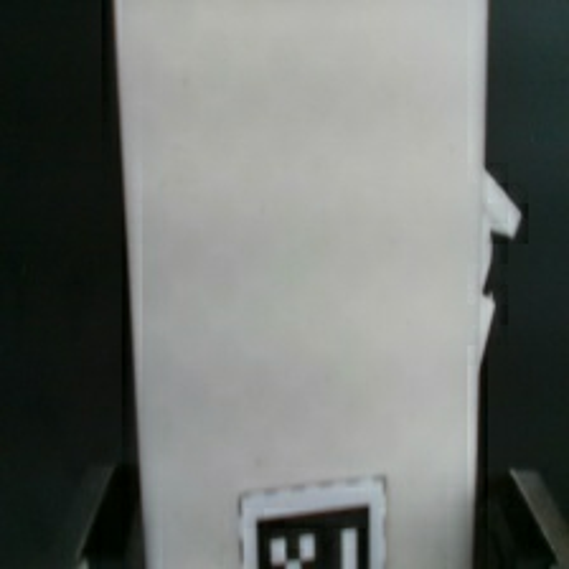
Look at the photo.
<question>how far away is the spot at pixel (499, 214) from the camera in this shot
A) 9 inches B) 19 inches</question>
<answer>A)</answer>
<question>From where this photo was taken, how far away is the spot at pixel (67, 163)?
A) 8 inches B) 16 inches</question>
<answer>A)</answer>
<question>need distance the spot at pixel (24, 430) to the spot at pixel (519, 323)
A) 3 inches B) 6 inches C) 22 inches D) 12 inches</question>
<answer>D)</answer>
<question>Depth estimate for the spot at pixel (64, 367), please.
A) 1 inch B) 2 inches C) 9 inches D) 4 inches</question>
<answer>C)</answer>
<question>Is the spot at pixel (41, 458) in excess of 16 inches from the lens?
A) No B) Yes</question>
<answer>A)</answer>
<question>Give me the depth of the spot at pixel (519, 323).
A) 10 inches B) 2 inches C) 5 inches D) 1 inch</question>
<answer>A)</answer>
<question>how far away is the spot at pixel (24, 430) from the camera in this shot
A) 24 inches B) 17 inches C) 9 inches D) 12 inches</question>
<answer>C)</answer>
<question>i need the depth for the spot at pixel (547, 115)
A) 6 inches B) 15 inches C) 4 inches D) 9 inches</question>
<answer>D)</answer>
